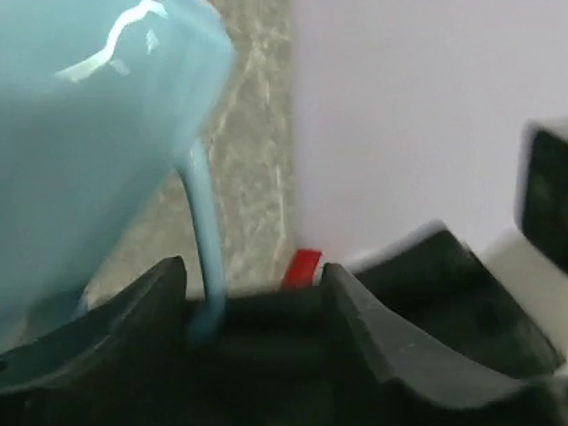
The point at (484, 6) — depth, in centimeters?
About 65.3 cm
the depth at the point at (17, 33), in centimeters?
About 9.0 cm
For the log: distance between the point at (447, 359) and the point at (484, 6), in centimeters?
About 67.0 cm
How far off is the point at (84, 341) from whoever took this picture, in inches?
About 3.5 in
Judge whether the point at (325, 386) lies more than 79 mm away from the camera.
Yes
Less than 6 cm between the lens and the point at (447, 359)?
No
